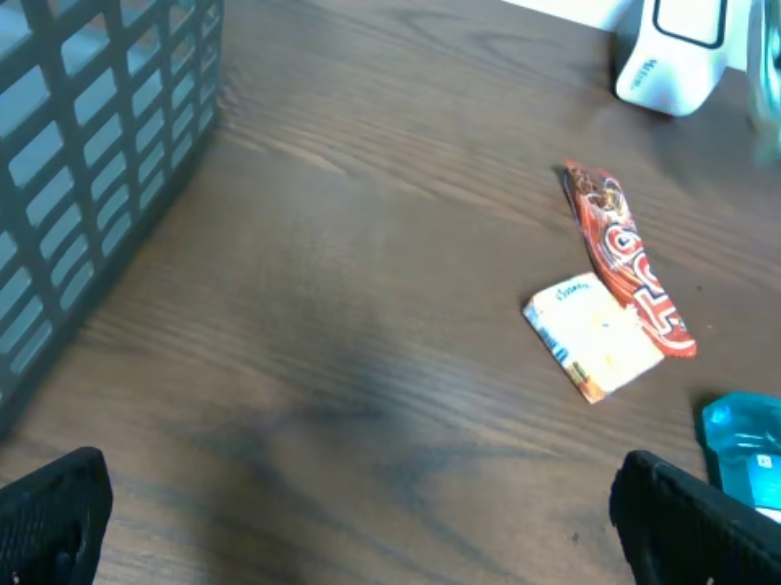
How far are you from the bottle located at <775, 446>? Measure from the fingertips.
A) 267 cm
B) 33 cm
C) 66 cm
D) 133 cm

B)

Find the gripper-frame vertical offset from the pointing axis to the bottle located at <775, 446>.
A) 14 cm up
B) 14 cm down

B)

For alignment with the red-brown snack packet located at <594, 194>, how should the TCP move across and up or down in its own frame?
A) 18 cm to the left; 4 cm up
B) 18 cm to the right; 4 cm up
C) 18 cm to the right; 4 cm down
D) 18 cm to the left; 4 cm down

C)

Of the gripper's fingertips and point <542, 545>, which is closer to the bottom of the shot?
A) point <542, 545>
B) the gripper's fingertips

A)

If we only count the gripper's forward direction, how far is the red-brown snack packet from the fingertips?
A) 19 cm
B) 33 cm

B)

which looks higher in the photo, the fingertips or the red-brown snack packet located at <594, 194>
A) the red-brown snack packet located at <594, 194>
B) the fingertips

A)

